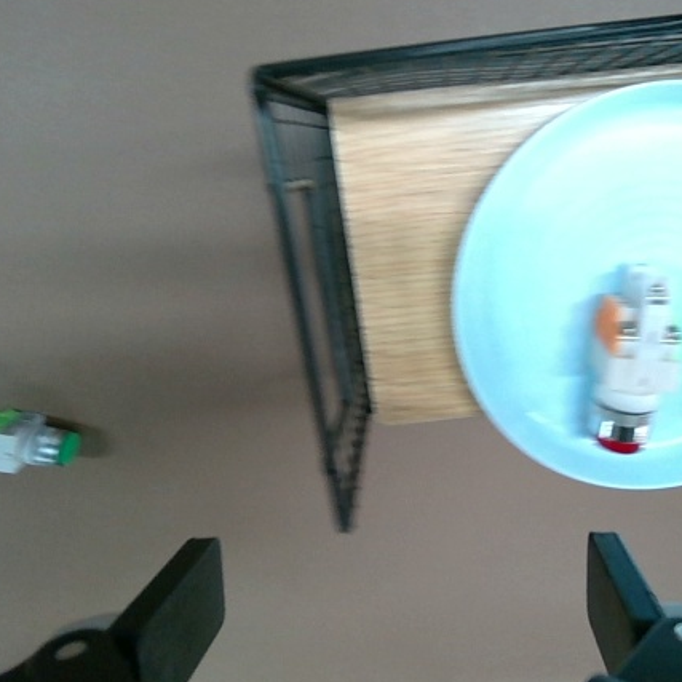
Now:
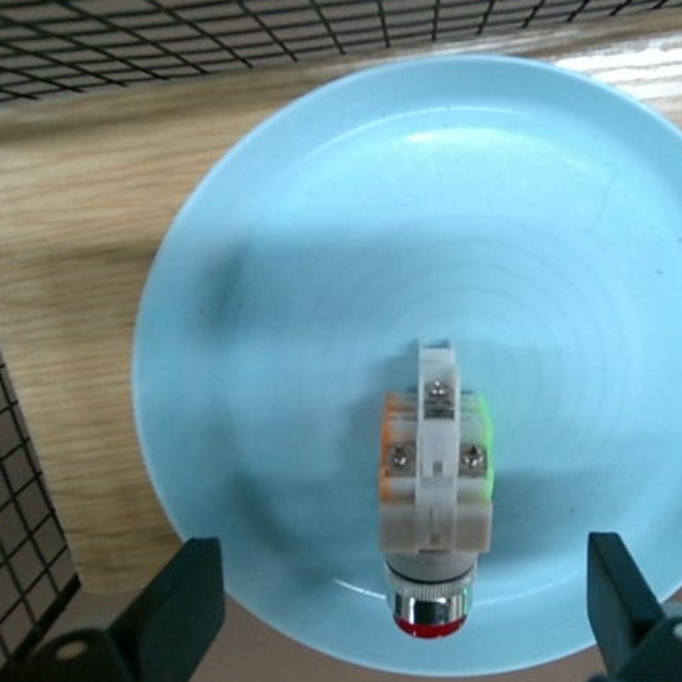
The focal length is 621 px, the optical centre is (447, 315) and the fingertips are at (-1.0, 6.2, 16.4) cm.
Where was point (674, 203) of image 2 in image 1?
out of view
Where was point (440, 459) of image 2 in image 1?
[656, 330]
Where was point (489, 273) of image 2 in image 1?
[676, 220]
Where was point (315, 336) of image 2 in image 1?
[559, 256]
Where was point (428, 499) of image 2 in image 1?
[645, 355]
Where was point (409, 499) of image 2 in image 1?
[630, 355]
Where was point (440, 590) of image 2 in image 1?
[636, 420]
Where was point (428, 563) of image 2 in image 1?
[632, 400]
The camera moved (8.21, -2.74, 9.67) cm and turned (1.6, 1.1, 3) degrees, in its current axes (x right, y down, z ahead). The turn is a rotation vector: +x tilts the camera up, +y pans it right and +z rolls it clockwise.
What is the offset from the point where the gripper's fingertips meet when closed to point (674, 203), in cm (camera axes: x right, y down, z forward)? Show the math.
Match in image 1: out of view, so can't triangulate
Depth by eye ≈ 18.0 cm
Right of the camera = (x − centre x) × depth ÷ focal length = (674 − 447) × 18.0 ÷ 621 = 6.6 cm
Down from the camera = (y − centre y) × depth ÷ focal length = (203 − 315) × 18.0 ÷ 621 = -3.2 cm
Offset = (right, down, depth) − fingertips = (6.6, -3.2, 18.0) − (-1.0, 6.2, 16.4) = (7.6, -9.4, 1.6) cm
Between the fingers? no
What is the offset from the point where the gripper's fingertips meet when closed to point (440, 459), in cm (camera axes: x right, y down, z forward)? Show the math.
Match in image 1: (656, 330)
Lens distortion: small
Without the rotation = (656, 330) rotated by (-1.6, -1.1, -3) degrees = (644, 337)
Parallax in x = 644 − 440 = 204 px
Pixels from centre = 644 − 447 = 197 px
Depth = (focal length × move right − pixels from centre × move ahead) ÷ parallax = (621 × 8.21 − 197 × 9.67) ÷ 204 = (5098.41 − 1904.99) ÷ 204 = 3193.42 ÷ 204 = 15.7 cm
Right of the camera = (x − centre x) × depth ÷ focal length = (440 − 447) × 15.7 ÷ 621 = -0.2 cm
Down from the camera = (y − centre y) × depth ÷ focal length = (459 − 315) × 15.7 ÷ 621 = 3.6 cm
Offset = (right, down, depth) − fingertips = (-0.2, 3.6, 15.7) − (-1.0, 6.2, 16.4) = (0.8, -2.6, -0.7) cm
Between the fingers? no
